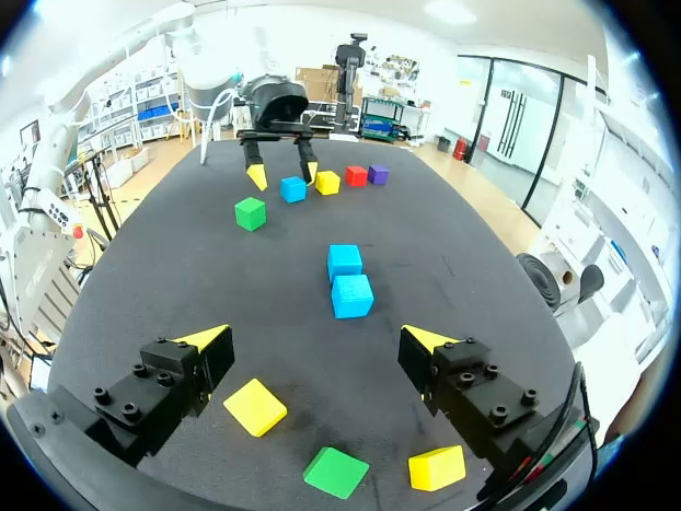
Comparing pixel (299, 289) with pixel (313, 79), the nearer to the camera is pixel (299, 289).
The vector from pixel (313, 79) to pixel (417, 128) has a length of 233.9 cm.
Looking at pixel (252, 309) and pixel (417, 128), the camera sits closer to pixel (252, 309).
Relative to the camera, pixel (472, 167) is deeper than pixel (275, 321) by 351.7 cm.
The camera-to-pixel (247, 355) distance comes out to 17.0 cm.
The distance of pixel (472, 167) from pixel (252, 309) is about 472.4 cm.
